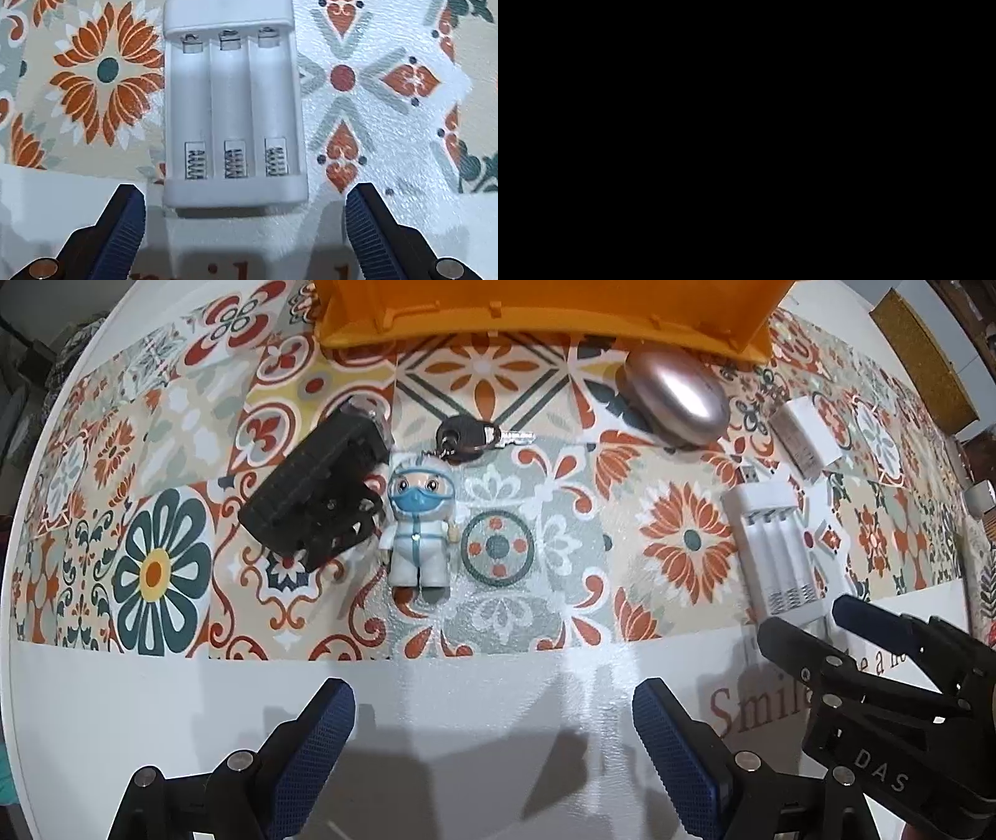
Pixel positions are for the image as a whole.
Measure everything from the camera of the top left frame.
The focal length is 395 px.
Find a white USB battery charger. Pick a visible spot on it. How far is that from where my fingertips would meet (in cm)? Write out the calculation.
Where the fingertips would meet: at (247, 200), depth ≈ 12.9 cm
White USB battery charger: at (235, 96), depth ≈ 13.7 cm
Ahead = object depth - fingertip depth = 13.7 - 12.9 = 0.8 cm
Right of the fingertips ≈ -0.4 cm
Down from the fingertips ≈ -3.5 cm
Straight-line distance = sqrt(ahead^2 + right^2 + down^2) = sqrt(0.8^2 + (-0.4)^2 + (-3.5)^2) = 3.6 cm
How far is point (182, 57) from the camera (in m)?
0.141
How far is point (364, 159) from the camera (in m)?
0.135
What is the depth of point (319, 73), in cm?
14.4
